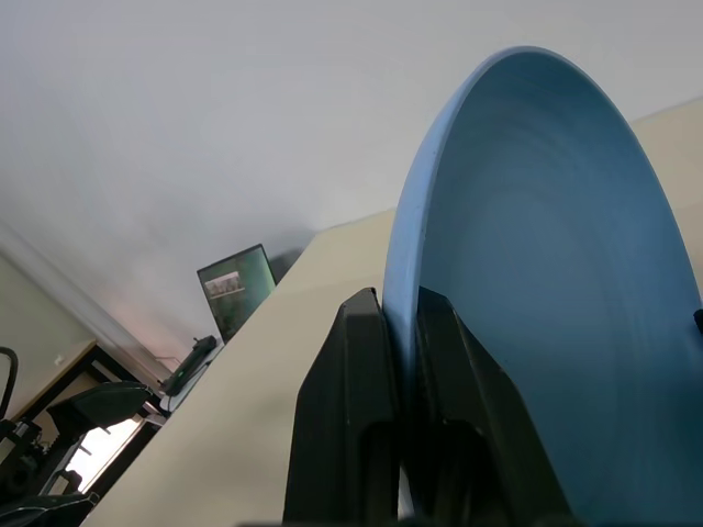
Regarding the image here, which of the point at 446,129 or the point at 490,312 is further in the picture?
the point at 490,312

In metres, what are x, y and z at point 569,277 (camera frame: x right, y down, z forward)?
(0.091, 0.005, 0.178)

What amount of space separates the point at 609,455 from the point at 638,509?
0.060 feet

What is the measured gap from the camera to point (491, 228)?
5.75 inches

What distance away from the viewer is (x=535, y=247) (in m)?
0.165

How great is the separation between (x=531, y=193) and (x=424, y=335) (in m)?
0.111

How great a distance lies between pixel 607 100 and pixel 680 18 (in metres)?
0.360

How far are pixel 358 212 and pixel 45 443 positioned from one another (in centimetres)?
56.3

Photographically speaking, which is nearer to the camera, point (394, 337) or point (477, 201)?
point (394, 337)

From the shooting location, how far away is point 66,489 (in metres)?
0.277

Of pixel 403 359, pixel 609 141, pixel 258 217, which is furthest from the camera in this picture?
pixel 258 217

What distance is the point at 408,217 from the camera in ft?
0.275

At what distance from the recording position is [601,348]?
180 millimetres

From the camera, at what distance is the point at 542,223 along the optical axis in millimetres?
167

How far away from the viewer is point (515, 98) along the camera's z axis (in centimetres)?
13.8

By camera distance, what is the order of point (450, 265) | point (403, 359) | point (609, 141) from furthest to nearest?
point (609, 141), point (450, 265), point (403, 359)

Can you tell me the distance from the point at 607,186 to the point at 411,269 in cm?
14.6

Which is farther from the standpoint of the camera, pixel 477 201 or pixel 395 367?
pixel 477 201

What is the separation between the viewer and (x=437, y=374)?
0.066 meters

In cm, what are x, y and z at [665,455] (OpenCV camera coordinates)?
(11.8, 7.1, 16.1)

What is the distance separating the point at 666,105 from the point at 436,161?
1.640ft

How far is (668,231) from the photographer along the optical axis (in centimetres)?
18.9

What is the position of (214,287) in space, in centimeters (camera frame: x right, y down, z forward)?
(-31.9, 5.6, 104.6)
